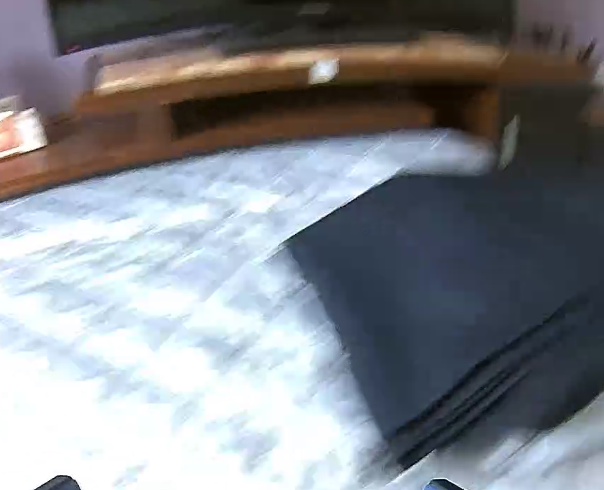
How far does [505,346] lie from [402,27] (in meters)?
1.097

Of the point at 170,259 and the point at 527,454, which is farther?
the point at 170,259

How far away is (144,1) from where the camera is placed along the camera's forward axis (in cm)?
94.8

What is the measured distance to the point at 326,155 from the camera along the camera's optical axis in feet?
1.778

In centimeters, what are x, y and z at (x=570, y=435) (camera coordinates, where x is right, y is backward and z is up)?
(12.7, -21.1, -8.1)

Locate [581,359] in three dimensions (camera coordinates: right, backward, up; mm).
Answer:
(120, -198, -42)

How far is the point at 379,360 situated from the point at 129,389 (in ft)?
0.462

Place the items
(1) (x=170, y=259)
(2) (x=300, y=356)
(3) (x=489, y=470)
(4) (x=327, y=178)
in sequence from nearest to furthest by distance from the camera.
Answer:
(3) (x=489, y=470), (2) (x=300, y=356), (1) (x=170, y=259), (4) (x=327, y=178)

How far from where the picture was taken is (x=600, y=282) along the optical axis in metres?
0.208

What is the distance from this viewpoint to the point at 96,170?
3.075ft

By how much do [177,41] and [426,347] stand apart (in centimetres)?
109.0

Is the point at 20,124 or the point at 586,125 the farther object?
the point at 586,125

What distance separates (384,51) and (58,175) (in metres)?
0.678

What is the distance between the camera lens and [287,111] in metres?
1.035

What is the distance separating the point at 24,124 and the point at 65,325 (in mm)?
833

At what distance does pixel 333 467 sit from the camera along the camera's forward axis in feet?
0.765

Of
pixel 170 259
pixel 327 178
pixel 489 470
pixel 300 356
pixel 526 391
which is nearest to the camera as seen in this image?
pixel 526 391

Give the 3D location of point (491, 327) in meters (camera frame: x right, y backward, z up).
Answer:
(0.080, -0.211, -0.032)

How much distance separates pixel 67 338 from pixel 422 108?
94.9cm

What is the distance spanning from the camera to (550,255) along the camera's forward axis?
0.750 ft

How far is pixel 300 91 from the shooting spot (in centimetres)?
110.1

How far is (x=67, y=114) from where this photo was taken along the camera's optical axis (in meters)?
1.200

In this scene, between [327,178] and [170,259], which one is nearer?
[170,259]
